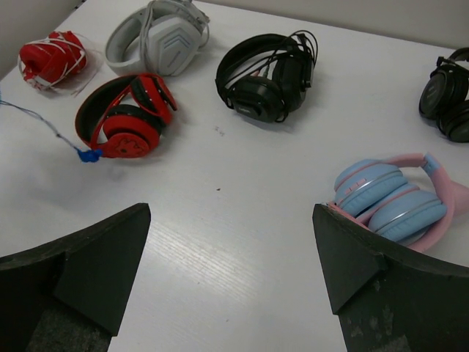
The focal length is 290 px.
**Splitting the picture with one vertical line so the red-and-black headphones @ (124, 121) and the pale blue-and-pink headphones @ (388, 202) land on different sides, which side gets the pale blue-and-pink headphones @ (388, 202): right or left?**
right

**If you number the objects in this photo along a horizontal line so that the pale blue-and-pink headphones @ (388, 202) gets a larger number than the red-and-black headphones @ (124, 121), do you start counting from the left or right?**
left

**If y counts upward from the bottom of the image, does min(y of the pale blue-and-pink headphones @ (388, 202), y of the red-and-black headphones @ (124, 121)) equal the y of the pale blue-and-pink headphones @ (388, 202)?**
yes

